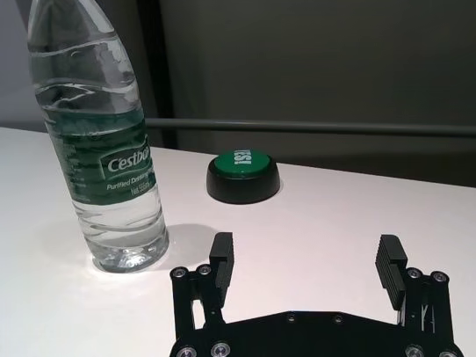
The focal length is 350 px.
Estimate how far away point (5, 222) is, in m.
0.344
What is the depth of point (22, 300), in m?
0.256
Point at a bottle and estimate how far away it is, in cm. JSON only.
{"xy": [84, 82], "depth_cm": 20.4}
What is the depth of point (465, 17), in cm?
71.7
